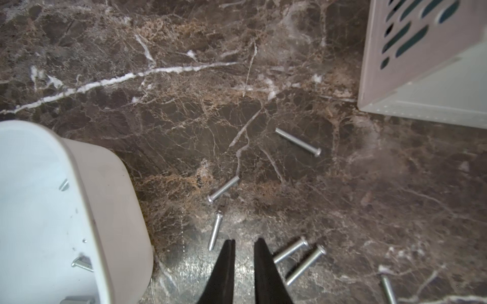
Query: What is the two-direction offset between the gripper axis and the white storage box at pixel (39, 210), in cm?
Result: Move 20.7 cm to the left and 3.9 cm down.
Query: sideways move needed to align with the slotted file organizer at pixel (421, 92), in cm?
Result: It's 11.3 cm to the right.
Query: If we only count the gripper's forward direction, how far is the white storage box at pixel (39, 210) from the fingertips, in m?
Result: 0.066 m.
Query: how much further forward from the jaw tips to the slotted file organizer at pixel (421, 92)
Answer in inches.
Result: Close to 2.0 in.
